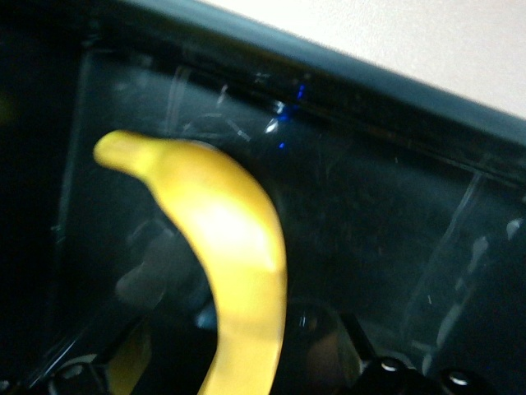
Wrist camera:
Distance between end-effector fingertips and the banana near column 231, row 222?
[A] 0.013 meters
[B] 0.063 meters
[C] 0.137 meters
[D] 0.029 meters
B
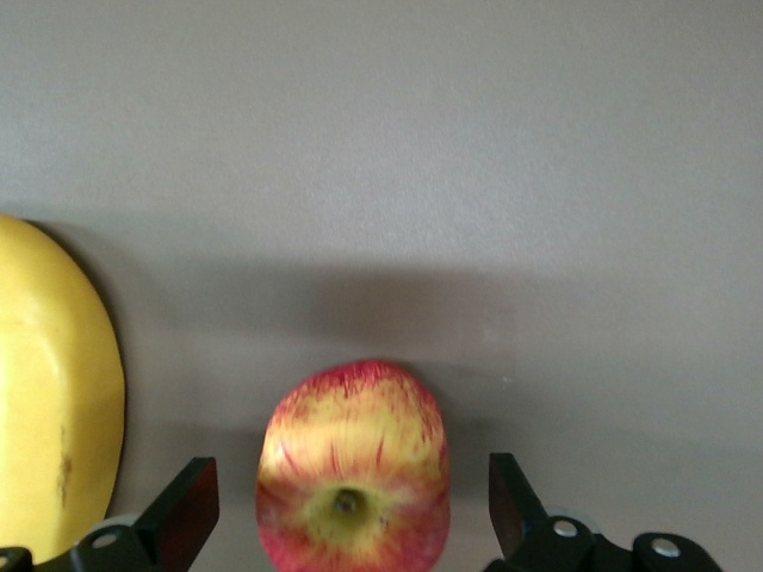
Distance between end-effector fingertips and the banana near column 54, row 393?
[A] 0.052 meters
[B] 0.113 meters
B
